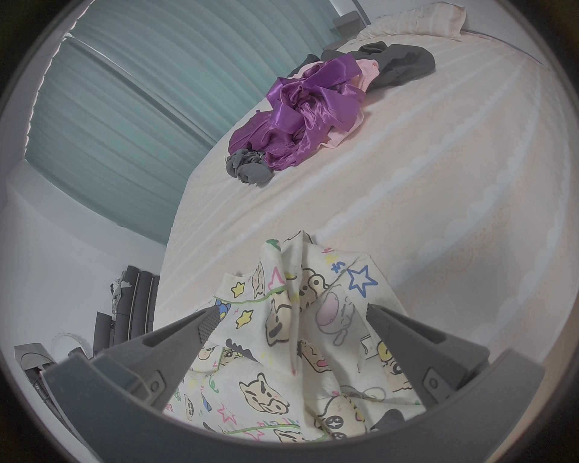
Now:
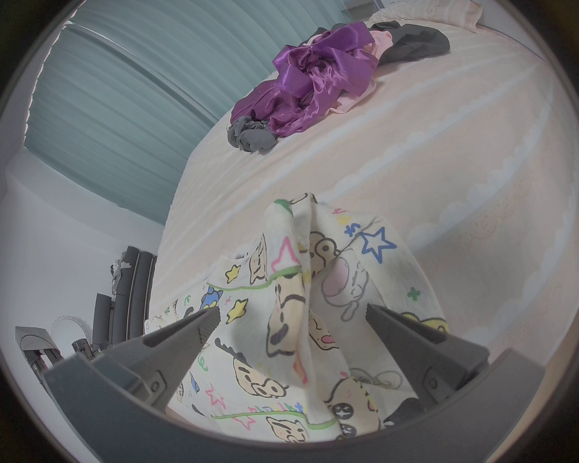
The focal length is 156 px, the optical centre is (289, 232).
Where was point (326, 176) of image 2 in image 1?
[318, 215]
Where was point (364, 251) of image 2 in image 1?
[350, 287]
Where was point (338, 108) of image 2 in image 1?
[328, 142]
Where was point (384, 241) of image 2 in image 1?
[367, 278]
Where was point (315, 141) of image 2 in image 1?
[308, 178]
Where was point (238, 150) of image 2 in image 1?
[237, 180]
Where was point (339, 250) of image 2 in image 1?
[328, 285]
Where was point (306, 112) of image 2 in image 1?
[299, 147]
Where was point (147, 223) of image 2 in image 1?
[147, 243]
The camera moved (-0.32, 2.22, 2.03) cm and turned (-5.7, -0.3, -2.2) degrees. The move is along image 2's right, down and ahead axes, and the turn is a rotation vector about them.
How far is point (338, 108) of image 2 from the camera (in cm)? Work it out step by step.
Match in image 1: (328, 142)
Lens distortion: too large to triangulate
Depth ≈ 18.2 cm
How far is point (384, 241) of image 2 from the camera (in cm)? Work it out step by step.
Match in image 1: (367, 278)
Lens distortion: too large to triangulate
Depth ≈ 10.1 cm
